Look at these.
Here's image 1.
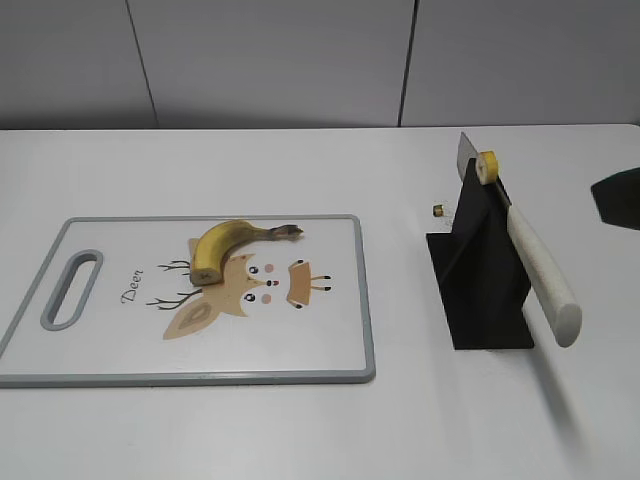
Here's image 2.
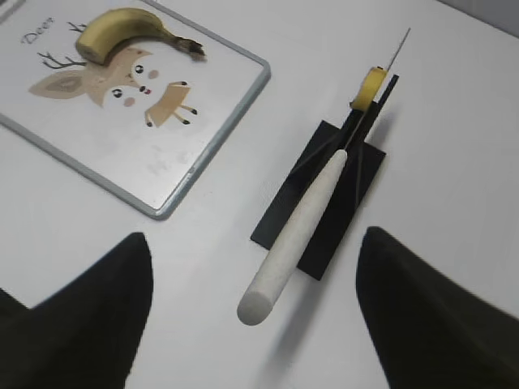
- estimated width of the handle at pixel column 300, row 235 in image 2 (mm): 19
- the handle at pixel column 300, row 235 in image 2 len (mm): 132
